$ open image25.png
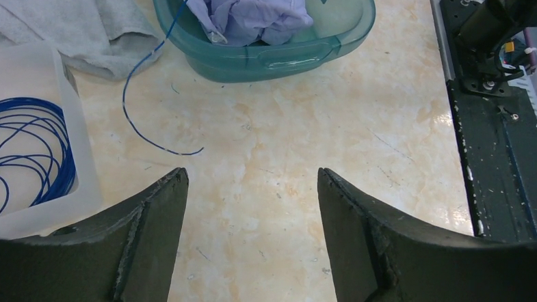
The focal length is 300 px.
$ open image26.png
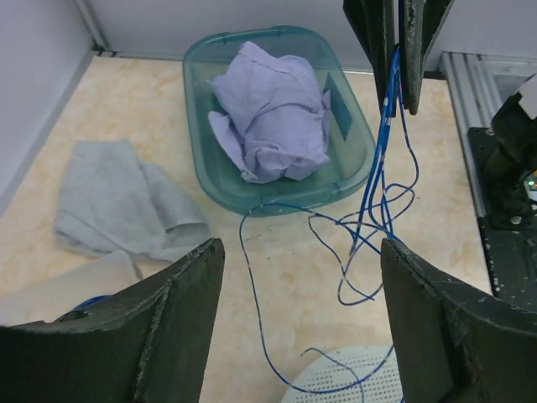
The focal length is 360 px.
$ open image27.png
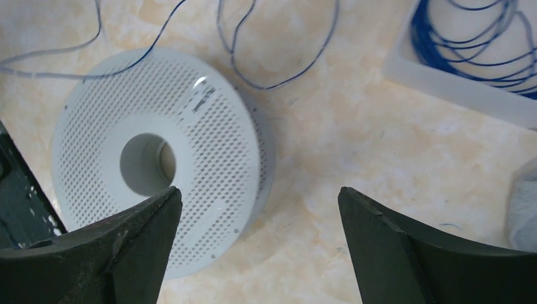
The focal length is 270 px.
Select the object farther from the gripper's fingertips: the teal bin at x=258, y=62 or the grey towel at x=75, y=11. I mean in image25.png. The grey towel
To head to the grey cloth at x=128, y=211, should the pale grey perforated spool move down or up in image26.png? Up
